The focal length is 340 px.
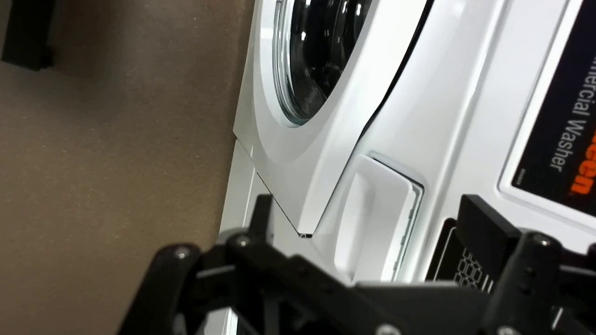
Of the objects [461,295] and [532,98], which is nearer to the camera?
[461,295]

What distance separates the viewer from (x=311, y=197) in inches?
15.31

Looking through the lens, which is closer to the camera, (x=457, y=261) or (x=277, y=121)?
(x=457, y=261)

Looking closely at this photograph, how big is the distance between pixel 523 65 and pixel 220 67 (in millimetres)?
837

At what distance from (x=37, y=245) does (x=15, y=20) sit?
571mm

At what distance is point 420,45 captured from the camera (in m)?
0.314

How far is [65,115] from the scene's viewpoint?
0.858 meters

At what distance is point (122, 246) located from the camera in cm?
100.6

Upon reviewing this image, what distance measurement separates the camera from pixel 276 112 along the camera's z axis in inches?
21.50

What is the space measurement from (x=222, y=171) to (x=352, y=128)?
0.760m

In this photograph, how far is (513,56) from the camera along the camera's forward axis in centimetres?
23.6

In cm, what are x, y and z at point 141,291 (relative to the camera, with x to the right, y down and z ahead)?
(-4.3, 3.3, 9.1)

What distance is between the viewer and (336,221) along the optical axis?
0.375 m

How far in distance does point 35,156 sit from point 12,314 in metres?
0.474

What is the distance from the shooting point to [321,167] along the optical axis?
0.365m

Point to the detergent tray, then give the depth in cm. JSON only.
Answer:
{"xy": [379, 218], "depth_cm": 31.1}

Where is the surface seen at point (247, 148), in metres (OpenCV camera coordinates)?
(-0.130, -0.051, 0.836)

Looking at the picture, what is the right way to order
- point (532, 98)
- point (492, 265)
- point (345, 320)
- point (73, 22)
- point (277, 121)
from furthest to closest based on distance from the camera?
point (73, 22)
point (277, 121)
point (532, 98)
point (492, 265)
point (345, 320)
